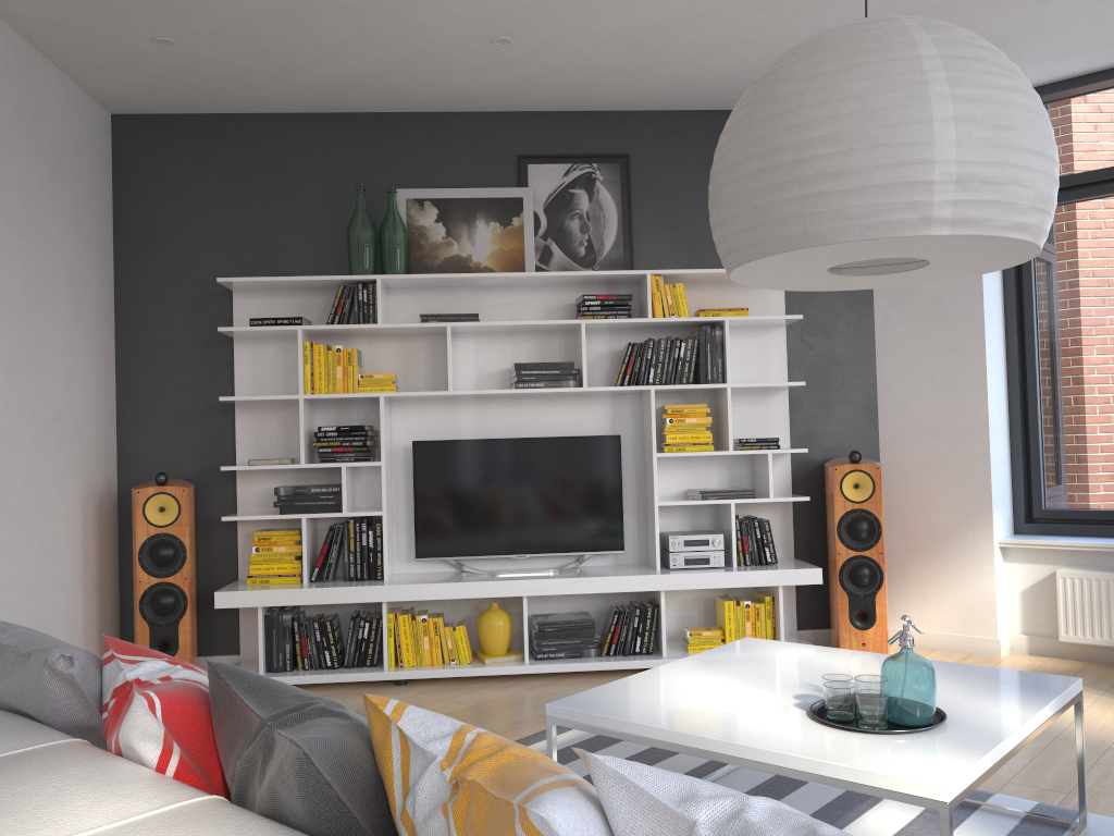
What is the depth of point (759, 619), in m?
5.03
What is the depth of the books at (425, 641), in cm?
490.2
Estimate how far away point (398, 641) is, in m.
4.87
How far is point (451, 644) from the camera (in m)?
4.87
